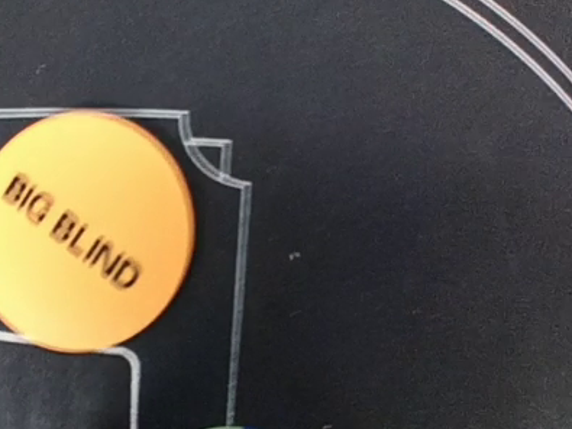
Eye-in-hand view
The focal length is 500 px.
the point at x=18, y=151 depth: 9.4 cm
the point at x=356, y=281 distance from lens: 10.0 cm
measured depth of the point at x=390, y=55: 10.5 cm
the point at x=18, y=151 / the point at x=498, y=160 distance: 10.5 cm
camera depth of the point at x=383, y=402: 9.8 cm
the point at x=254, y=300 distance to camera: 9.8 cm
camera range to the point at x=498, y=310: 10.2 cm
